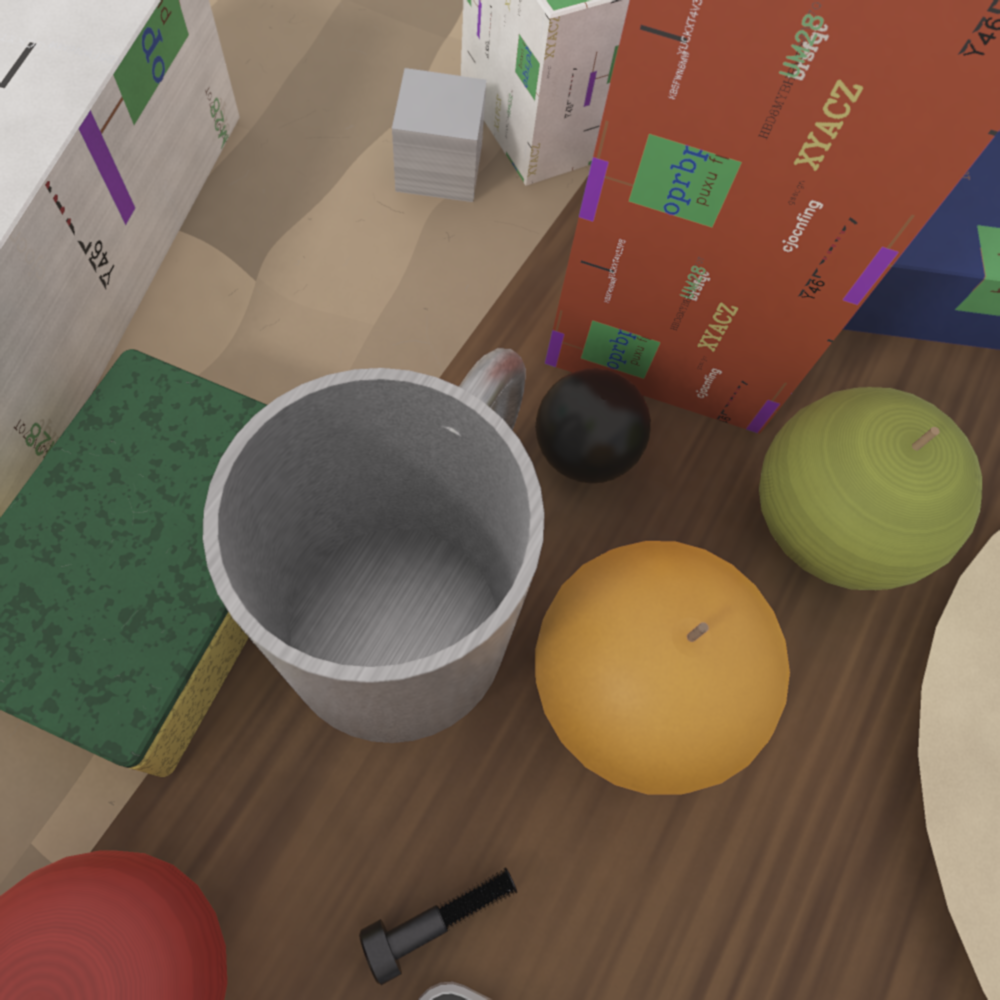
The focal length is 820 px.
The picture puts the ball seen at (593, 425) at a depth of 265 millimeters.
From the block seen at (438, 134) to the mug seen at (381, 541) it is 160 millimeters.
The mug seen at (381, 541) sits 279 millimeters from the camera.
